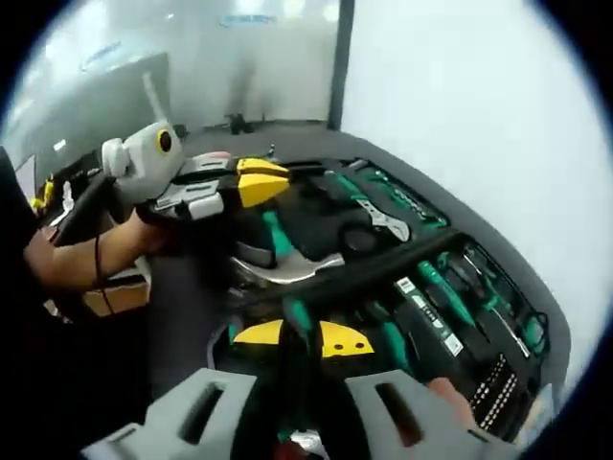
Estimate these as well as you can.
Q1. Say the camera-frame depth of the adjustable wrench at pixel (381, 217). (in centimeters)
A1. Close to 26.7 cm.

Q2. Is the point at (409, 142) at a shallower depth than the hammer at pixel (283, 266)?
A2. no

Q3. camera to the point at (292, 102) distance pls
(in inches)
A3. It's roughly 30.6 in from the lens.

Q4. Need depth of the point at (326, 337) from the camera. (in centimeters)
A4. It's about 8.7 cm away.

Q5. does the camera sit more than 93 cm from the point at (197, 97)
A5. no

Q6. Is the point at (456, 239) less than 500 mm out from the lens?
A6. yes

